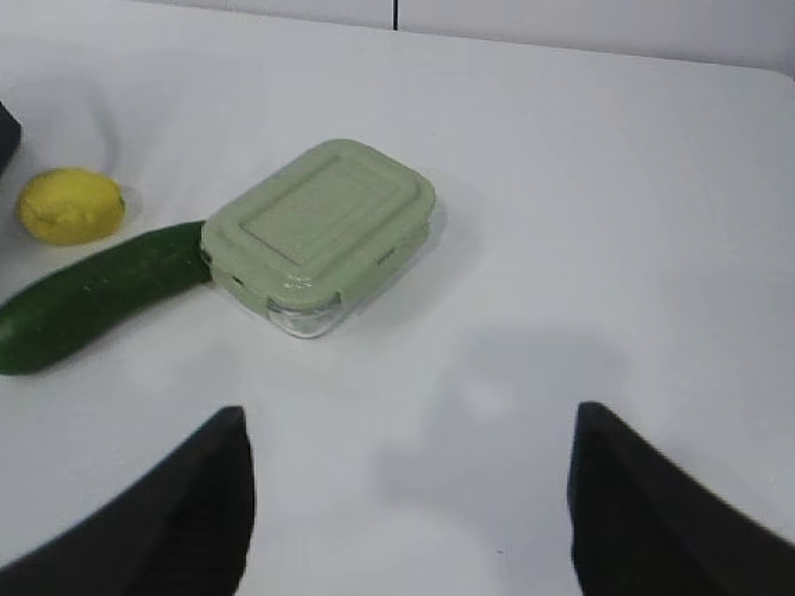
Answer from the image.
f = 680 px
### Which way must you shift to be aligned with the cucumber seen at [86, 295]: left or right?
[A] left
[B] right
A

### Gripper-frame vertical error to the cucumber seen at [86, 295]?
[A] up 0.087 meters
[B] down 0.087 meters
B

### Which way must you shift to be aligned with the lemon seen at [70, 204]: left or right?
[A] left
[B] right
A

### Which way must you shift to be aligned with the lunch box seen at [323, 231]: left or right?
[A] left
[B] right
A

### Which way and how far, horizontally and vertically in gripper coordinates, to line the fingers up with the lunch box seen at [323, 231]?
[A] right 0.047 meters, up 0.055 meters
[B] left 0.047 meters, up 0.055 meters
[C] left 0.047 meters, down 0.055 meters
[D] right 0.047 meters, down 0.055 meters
C

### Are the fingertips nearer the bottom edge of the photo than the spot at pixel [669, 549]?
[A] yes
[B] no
B

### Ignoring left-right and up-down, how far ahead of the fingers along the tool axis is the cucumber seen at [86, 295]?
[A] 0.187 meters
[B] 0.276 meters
B

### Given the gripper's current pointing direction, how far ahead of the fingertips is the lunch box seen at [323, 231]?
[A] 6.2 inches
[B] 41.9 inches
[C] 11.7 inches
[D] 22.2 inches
C

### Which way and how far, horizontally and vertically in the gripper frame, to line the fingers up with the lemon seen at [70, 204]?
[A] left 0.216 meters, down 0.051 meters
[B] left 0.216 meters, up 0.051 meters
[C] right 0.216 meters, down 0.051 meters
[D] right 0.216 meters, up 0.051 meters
A

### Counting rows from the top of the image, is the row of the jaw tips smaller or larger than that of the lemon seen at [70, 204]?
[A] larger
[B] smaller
A

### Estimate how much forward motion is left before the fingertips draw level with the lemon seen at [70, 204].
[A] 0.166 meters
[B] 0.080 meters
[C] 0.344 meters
C

